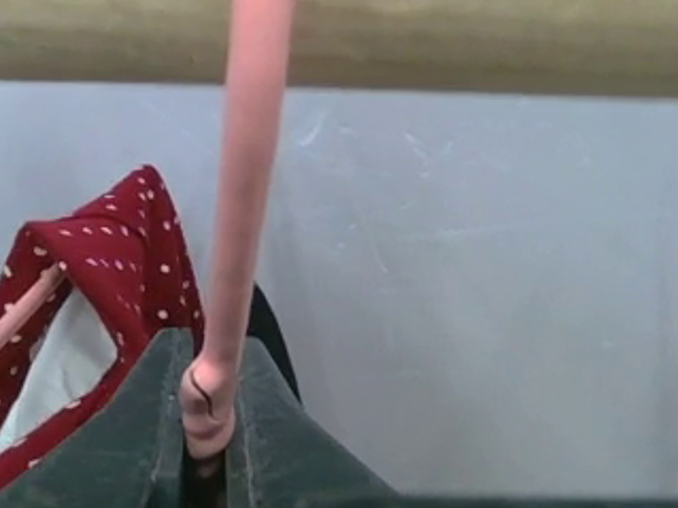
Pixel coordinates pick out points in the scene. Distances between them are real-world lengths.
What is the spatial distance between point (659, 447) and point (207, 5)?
492 millimetres

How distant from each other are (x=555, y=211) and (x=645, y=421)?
15.2 centimetres

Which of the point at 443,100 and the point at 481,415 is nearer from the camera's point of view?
the point at 443,100

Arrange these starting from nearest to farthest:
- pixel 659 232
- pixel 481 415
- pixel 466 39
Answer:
pixel 466 39 < pixel 659 232 < pixel 481 415

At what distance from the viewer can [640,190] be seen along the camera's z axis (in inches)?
16.02

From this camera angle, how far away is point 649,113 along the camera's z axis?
1.260ft

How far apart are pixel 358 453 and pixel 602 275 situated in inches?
6.40

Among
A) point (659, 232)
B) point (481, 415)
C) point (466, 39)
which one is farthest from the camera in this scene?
point (481, 415)

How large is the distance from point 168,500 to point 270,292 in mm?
351

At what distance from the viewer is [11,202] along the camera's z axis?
391 millimetres

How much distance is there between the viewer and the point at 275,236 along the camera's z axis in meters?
0.411

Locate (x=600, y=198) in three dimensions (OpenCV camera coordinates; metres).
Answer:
(0.110, -0.024, 0.409)

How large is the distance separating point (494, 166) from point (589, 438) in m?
0.187

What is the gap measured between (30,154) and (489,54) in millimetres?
334

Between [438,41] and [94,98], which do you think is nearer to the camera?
[438,41]

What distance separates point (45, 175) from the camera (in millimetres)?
384

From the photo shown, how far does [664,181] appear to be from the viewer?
40.6 cm

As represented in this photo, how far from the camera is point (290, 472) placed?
88 millimetres

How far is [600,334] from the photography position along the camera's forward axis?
459 millimetres

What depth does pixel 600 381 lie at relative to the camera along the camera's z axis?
0.480m

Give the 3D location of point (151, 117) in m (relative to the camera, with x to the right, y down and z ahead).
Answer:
(-0.077, -0.056, 0.370)

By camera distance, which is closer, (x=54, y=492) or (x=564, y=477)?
(x=54, y=492)

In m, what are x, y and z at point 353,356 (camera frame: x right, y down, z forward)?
(0.006, 0.050, 0.461)
